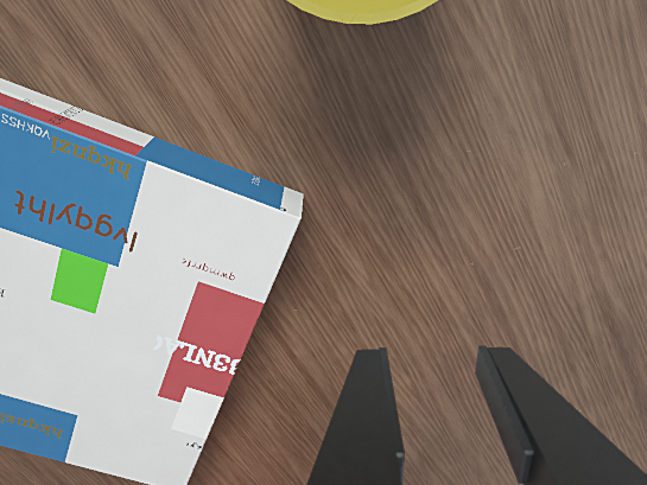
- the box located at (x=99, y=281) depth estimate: 28.3 centimeters
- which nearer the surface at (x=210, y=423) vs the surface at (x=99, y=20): the surface at (x=99, y=20)
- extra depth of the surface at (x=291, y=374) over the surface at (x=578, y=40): 9.2 centimeters
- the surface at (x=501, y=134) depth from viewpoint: 28.2 centimeters
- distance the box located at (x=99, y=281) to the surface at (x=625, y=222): 28.7 centimeters
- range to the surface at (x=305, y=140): 28.4 centimeters
